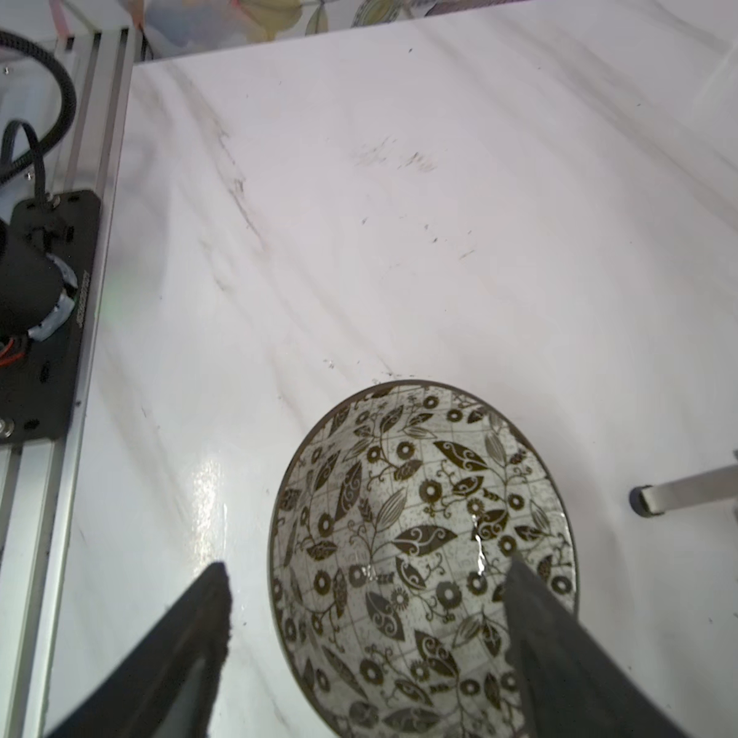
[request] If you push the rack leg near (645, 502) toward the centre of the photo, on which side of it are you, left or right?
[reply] right
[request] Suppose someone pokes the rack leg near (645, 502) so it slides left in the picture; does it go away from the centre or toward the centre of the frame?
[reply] toward the centre
